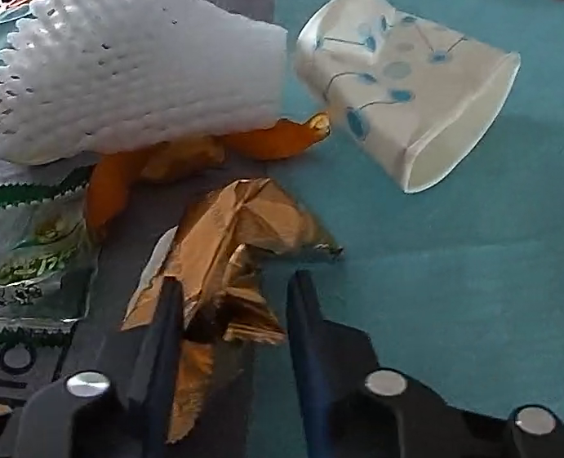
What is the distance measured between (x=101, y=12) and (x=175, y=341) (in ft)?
0.43

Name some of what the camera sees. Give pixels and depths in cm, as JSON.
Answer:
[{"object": "crumpled gold wrapper", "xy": [228, 257], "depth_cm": 12.1}]

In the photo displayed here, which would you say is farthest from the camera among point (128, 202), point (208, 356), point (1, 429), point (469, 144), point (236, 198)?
point (128, 202)

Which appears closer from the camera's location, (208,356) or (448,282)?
(208,356)

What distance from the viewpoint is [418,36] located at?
0.595 ft

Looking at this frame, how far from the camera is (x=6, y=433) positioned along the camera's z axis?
0.07 meters

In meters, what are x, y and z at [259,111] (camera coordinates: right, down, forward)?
(-0.008, -0.041, 0.173)

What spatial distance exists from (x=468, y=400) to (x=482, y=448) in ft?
0.17

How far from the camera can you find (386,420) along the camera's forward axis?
7.6cm

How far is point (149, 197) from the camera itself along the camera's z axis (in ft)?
0.62

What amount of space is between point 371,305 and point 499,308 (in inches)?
1.50

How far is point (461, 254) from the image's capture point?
150 mm

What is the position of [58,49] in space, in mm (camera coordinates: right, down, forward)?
(-81, -64, 160)

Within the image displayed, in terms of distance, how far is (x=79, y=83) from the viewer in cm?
16.0

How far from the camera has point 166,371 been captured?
0.291 feet

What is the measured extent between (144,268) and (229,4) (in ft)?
0.65

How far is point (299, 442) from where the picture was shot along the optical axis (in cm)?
12.0

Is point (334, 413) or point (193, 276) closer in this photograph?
point (334, 413)
